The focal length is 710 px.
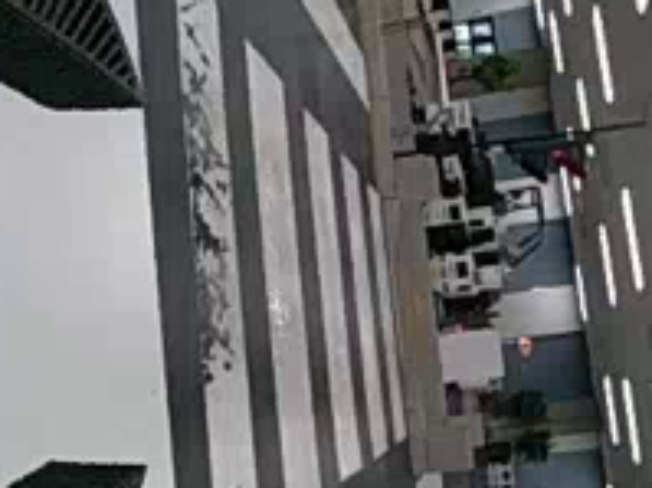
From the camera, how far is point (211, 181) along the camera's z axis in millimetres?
2850

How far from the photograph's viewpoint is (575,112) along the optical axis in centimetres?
1158.8

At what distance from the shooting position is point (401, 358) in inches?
261.51

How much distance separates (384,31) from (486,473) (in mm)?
10130

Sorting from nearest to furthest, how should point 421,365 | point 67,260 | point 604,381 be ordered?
point 67,260
point 421,365
point 604,381

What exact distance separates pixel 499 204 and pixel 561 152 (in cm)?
428.7

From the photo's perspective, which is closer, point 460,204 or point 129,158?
point 129,158

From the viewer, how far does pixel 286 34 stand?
14.109 ft

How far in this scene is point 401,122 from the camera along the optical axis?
25.486 ft

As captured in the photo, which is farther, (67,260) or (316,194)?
(316,194)

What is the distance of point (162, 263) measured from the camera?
236.5 centimetres

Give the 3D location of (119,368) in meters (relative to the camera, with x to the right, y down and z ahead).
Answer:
(-0.172, 0.106, 0.615)

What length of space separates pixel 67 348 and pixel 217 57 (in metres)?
2.75

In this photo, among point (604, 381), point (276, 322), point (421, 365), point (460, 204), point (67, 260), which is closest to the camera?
point (67, 260)

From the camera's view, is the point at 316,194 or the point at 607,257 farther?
the point at 607,257

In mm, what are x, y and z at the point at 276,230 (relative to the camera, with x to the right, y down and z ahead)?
(-231, -61, 3554)

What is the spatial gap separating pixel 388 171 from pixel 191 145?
4174 mm

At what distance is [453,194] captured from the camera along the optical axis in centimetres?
925.8

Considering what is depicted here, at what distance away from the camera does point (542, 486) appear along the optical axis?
13.90m

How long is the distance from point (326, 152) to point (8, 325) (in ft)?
14.30

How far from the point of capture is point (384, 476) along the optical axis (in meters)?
5.17

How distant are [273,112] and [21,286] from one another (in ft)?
11.06

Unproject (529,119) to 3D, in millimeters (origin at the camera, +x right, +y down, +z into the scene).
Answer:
(4275, -2609, 14734)
